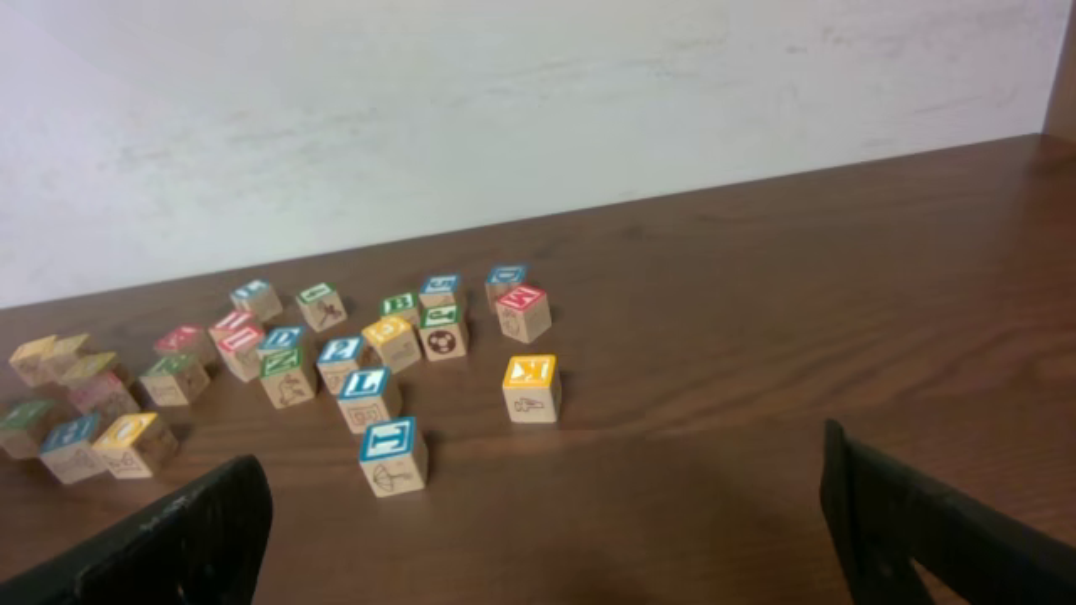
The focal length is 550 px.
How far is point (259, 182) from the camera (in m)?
0.59
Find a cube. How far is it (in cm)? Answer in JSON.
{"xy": [137, 444], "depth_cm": 35.0}
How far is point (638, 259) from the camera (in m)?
0.50
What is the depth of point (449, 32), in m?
0.53
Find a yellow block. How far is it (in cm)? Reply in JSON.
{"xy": [532, 368], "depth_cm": 34.1}
